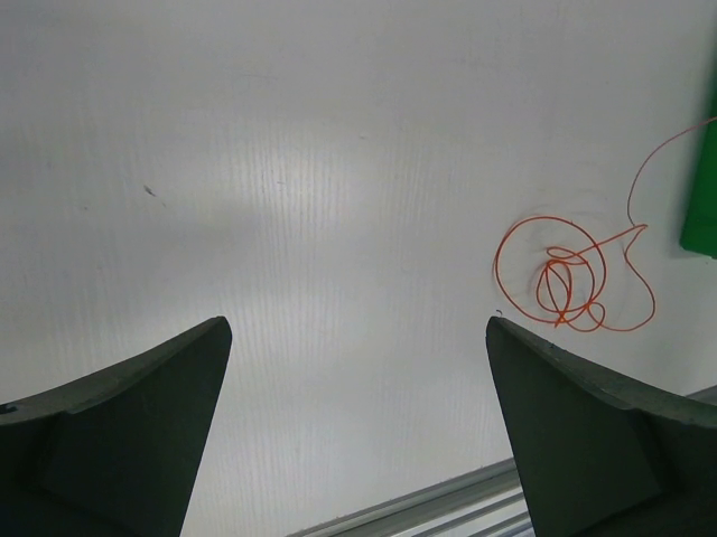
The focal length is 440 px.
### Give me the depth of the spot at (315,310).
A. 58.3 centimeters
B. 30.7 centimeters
B

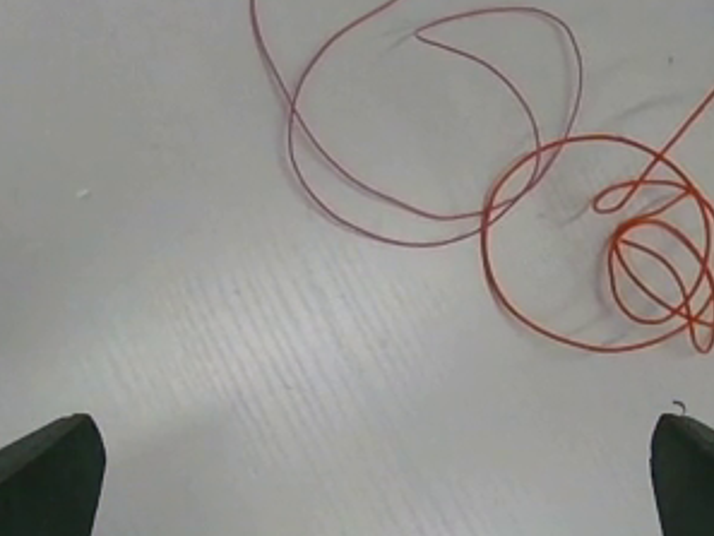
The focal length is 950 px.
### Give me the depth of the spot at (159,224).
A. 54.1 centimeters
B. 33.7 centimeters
B

